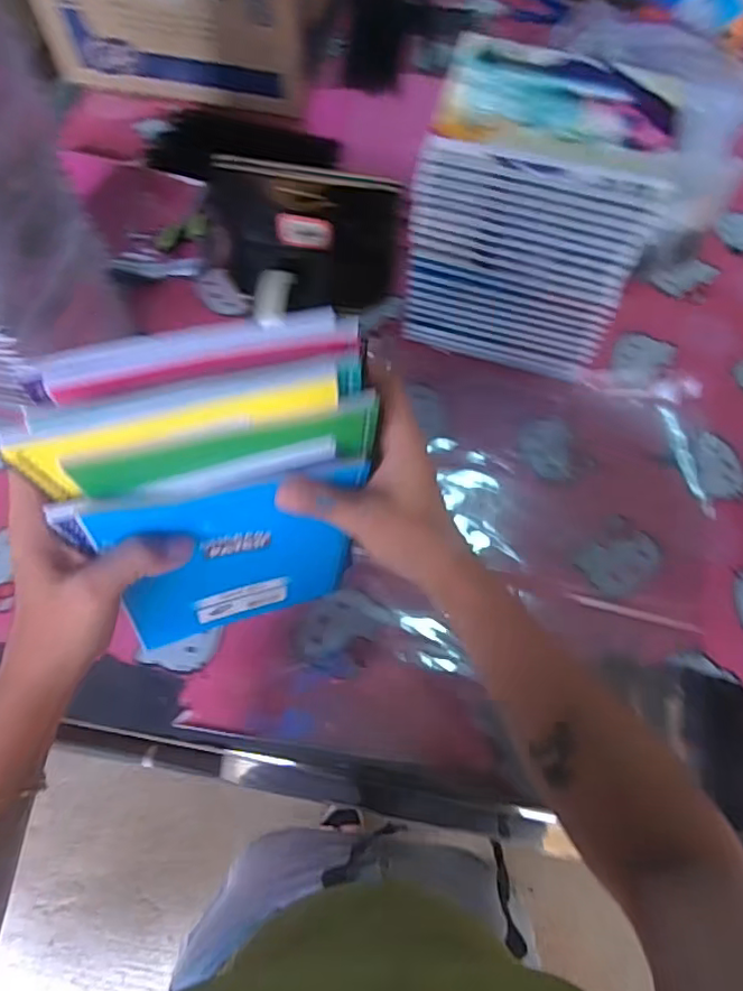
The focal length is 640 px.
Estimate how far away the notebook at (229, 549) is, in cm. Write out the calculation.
Edges: (47, 522), (369, 471)
True span: about 20.8 cm
Span in pixels = sqrt((369 - 47)^2 + (522 - 471)^2) = 326 px
Distance = focal length * true span / span in pixels = 640 * 20.8 / 326 = 40.8 cm
